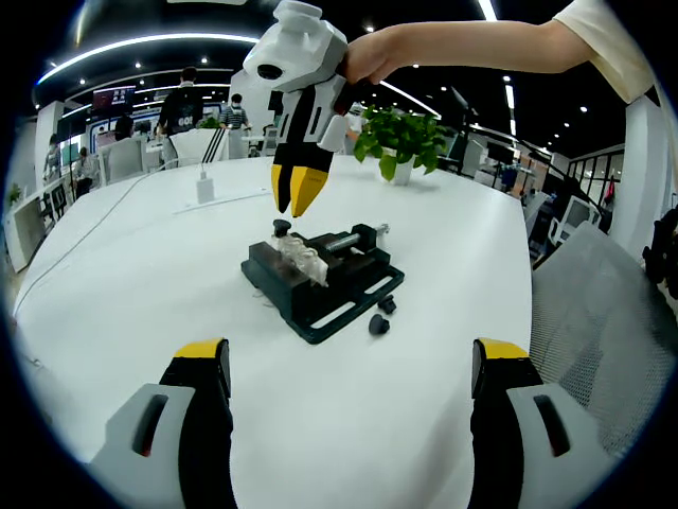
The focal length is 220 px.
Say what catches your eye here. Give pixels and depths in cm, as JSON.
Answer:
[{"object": "green potted plant", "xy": [397, 139], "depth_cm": 68.0}]

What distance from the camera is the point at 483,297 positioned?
0.838ft

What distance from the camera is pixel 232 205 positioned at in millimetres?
415

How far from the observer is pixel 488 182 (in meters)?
4.05

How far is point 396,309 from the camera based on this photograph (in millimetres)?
223

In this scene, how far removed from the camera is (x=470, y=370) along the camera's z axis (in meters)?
0.16

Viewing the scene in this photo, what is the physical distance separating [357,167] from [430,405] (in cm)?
103.5

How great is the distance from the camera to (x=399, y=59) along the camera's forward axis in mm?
163

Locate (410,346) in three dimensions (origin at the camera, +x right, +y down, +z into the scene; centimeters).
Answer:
(5.6, 8.8, 18.0)

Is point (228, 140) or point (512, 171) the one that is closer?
point (228, 140)

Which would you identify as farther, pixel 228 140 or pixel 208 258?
pixel 228 140

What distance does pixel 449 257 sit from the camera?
1.124 ft

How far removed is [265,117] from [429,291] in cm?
520.0

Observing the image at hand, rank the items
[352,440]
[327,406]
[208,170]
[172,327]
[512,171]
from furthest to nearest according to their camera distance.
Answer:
1. [512,171]
2. [208,170]
3. [172,327]
4. [327,406]
5. [352,440]

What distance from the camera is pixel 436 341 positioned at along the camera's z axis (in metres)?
0.19

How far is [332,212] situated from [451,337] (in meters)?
0.32

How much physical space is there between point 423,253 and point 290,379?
270mm

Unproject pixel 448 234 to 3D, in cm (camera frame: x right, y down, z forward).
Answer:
(20.8, -2.5, 42.9)
